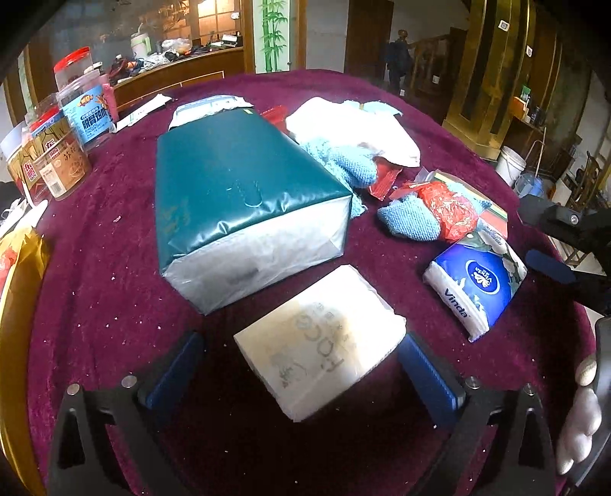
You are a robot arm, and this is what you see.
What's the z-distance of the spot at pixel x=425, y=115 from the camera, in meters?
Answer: ~0.321 meters
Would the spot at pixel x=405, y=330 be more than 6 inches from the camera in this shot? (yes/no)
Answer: No
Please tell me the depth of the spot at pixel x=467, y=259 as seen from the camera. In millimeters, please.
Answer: ~112 millimeters
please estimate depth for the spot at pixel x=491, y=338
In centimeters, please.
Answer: ~10.7 centimeters
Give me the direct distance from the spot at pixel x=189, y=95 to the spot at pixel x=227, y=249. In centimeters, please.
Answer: ~52.0 centimeters
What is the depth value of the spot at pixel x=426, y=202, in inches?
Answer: ~4.9 inches
